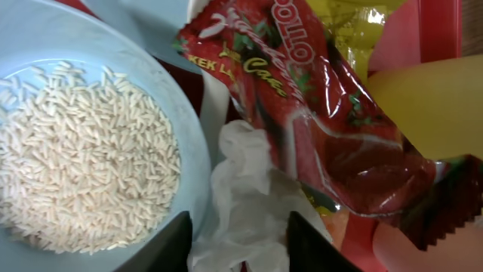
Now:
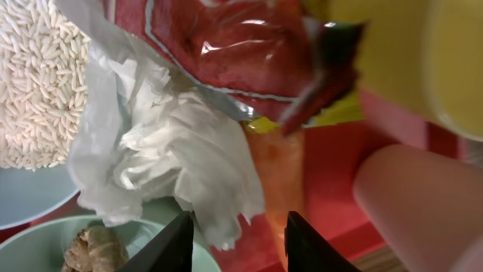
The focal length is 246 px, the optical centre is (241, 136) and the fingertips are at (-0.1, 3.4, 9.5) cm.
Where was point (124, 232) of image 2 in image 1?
out of view
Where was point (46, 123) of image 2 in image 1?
[119, 212]
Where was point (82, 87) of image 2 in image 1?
[154, 176]
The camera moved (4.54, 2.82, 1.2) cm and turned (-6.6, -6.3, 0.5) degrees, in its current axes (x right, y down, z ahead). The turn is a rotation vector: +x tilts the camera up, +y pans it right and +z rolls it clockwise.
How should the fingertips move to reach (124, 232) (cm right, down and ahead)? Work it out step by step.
Same point in image 1: out of view, so can't triangulate
Depth ≈ 14.7 cm
Right of the camera = (x - centre x) · depth / focal length = (124 - 241) · 14.7 / 246 = -7.0 cm
Down from the camera = (y - centre y) · depth / focal length = (232 - 136) · 14.7 / 246 = 5.7 cm
From the fingertips = (right, down, depth) - fingertips = (-7.0, 5.7, 14.7) - (-0.1, 3.4, 9.5) = (-6.9, 2.3, 5.2) cm
Between the fingers? no
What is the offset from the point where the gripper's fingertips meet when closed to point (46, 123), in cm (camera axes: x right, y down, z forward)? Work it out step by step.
Same point in image 1: (119, 212)
Lens distortion: small
Corrected for the turn = (119, 212) rotated by (6.6, 6.3, -0.5) degrees = (154, 180)
Parallax in x = 154 - 46 = 108 px
Pixels from centre = 154 - 241 = -87 px
Depth = (focal length · move right - pixels from centre · move ahead) / parallax = (246 · 4.54 - (-87) · 1.2) / 108 = (1116.84 - (-104.4)) / 108 = 1221.24 / 108 = 11.3 cm
Right of the camera = (x - centre x) · depth / focal length = (46 - 241) · 11.3 / 246 = -9.0 cm
Down from the camera = (y - centre y) · depth / focal length = (123 - 136) · 11.3 / 246 = -0.6 cm
From the fingertips = (right, down, depth) - fingertips = (-9.0, -0.6, 11.3) - (-0.1, 3.4, 9.5) = (-8.9, -4.0, 1.8) cm
Between the fingers? no
